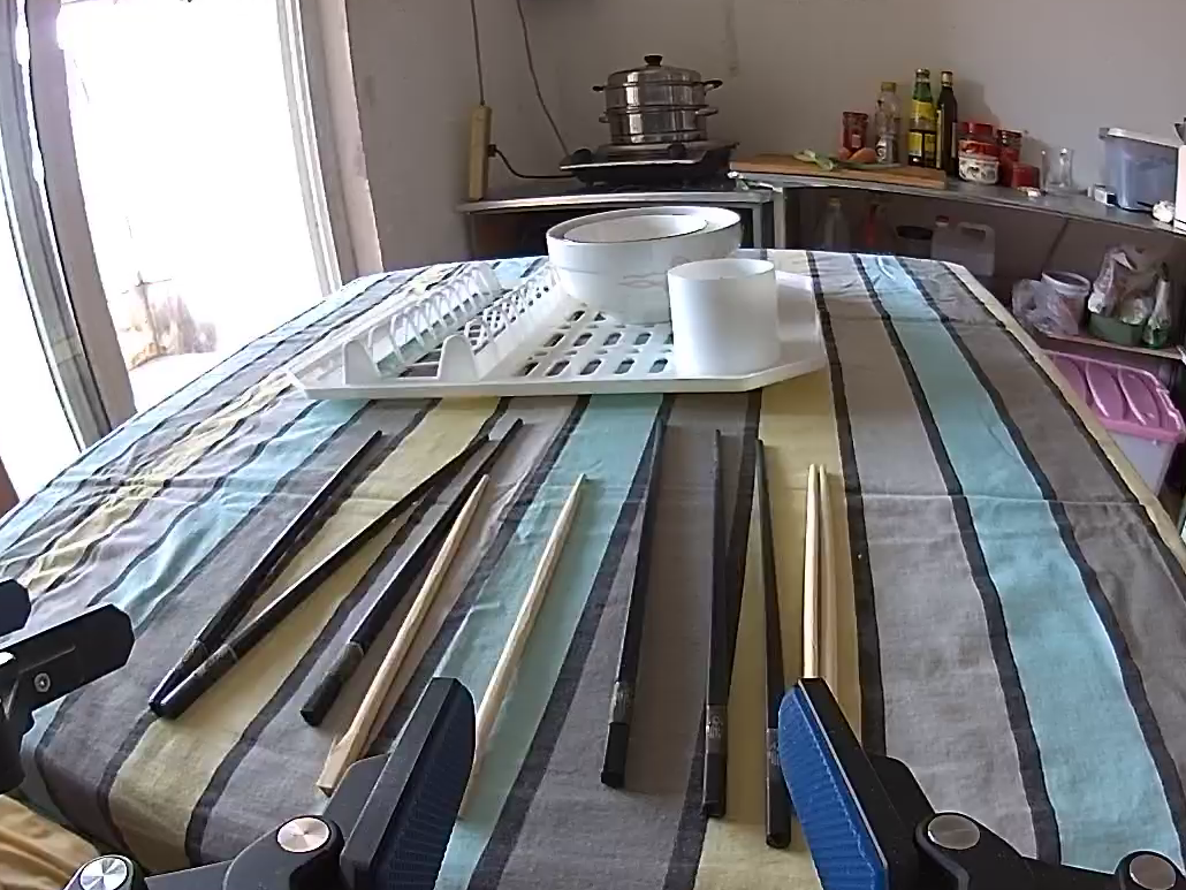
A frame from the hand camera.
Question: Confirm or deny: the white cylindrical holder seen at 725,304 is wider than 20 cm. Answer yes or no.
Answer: No.

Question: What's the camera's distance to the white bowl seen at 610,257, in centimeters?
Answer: 48.2 cm.

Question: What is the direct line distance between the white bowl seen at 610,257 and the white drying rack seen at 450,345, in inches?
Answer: 5.2 in.

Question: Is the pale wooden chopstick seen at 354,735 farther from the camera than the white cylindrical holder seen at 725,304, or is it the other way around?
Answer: The white cylindrical holder.

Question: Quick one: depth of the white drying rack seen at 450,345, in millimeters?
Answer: 448 mm.

